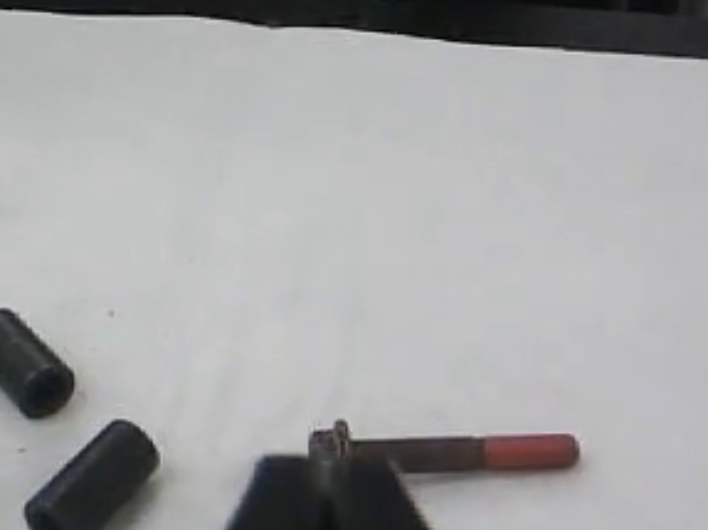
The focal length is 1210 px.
<question>In terms of depth, which comes first from the camera: the red-tipped bolt at (437, 452) or the spot at pixel (235, 40)?
A: the spot at pixel (235, 40)
B: the red-tipped bolt at (437, 452)</question>
<answer>B</answer>
<question>In terms of depth, which comes first from the camera: the spot at pixel (80, 114) or the spot at pixel (277, 398)?
A: the spot at pixel (277, 398)
B: the spot at pixel (80, 114)</question>
<answer>A</answer>
<question>In terms of depth, which comes first from the camera: the spot at pixel (99, 516) or the spot at pixel (161, 346)?
A: the spot at pixel (161, 346)
B: the spot at pixel (99, 516)</question>
<answer>B</answer>
